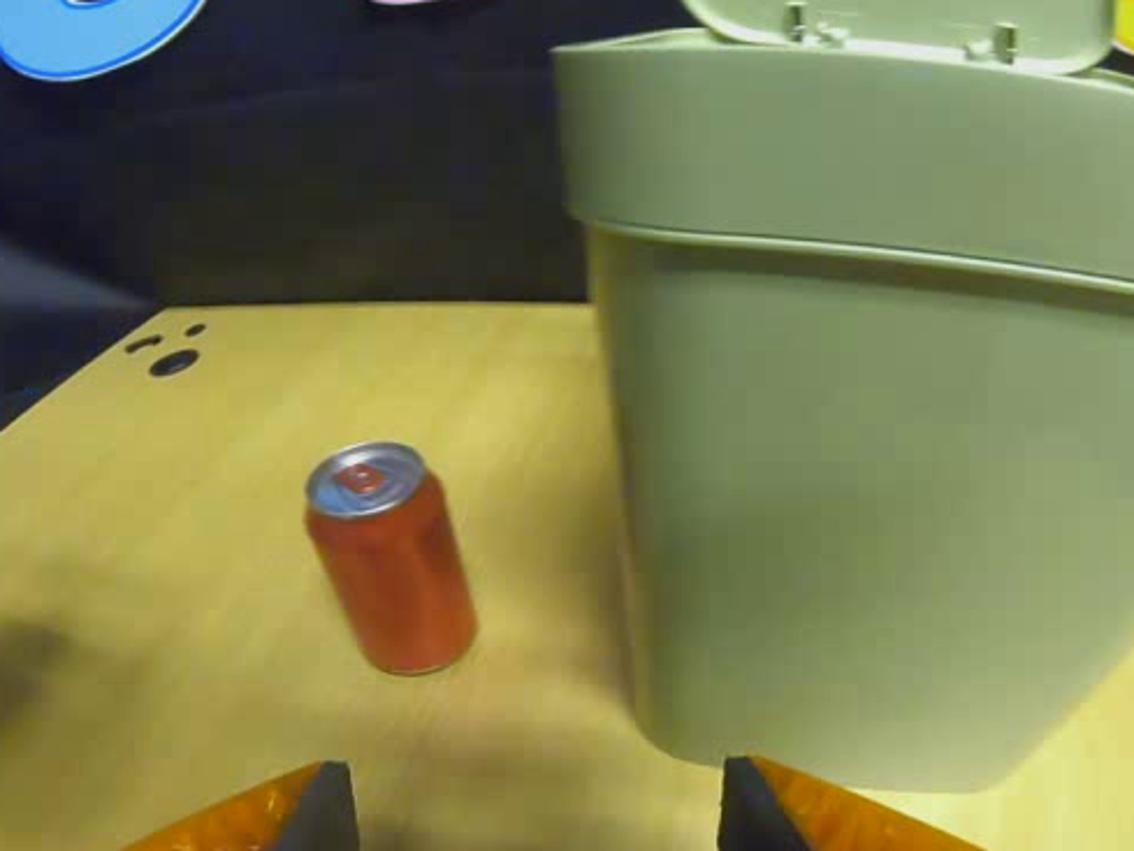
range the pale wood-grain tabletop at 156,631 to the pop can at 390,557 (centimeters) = 20
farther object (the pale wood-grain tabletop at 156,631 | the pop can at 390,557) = pale wood-grain tabletop
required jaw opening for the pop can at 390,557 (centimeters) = 6
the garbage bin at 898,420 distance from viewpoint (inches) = 6
